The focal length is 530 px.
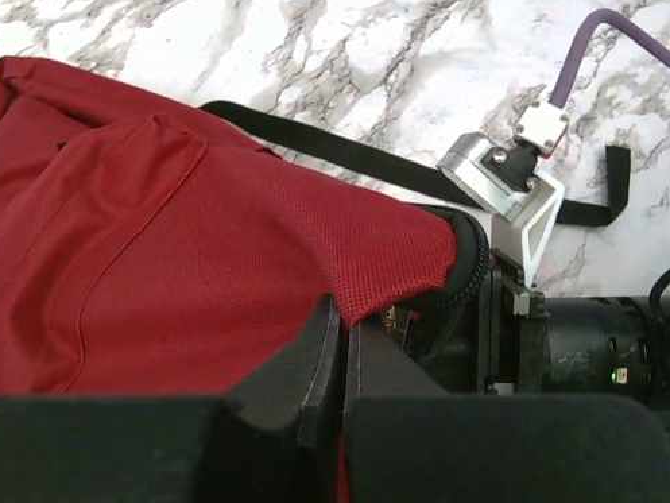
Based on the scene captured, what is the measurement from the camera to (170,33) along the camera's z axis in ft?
1.523

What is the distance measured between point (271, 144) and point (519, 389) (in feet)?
0.985

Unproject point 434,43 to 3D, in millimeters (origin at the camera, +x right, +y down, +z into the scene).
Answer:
(90, -186, 464)

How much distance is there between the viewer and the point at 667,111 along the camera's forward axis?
0.455 metres

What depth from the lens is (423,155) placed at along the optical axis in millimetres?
446

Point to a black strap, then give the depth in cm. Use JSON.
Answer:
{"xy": [343, 153], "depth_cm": 44.5}

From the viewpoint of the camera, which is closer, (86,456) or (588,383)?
(86,456)

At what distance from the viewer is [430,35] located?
0.466 metres

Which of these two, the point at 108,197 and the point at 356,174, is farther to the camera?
the point at 356,174

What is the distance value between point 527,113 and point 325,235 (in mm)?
127

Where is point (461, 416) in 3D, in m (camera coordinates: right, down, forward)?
(0.008, 0.010, 0.032)

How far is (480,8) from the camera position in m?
0.471

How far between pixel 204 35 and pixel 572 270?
0.375 meters

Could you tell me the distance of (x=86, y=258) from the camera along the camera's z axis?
0.345 metres

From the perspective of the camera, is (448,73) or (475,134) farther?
(448,73)

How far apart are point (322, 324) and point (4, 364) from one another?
0.291 m

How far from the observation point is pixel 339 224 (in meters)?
0.140

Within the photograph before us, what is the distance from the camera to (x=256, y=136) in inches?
17.59
